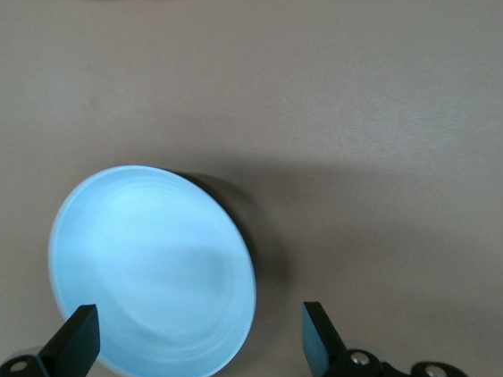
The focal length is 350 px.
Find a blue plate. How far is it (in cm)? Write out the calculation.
Position in the image: (152, 274)
Edges: (79, 185), (227, 363)
Span in the image = √((227 − 79)² + (363 − 185)²) = 231 px
True span ≈ 19.8 cm
Depth = focal length × true span / span in the image = 350 × 19.8 / 231 = 30.0 cm
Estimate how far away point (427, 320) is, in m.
0.254
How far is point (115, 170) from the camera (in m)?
0.297
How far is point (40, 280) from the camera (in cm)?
36.8
